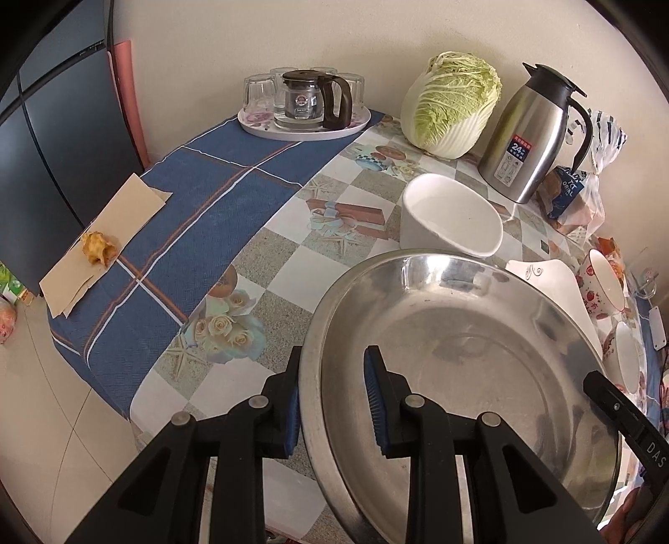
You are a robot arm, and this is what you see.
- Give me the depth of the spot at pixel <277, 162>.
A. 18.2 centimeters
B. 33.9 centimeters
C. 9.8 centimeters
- B
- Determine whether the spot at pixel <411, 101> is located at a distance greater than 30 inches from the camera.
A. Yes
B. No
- B
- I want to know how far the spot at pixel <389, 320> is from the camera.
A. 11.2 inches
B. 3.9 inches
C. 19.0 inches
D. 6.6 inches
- D
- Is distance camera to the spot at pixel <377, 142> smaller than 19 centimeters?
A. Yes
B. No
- B
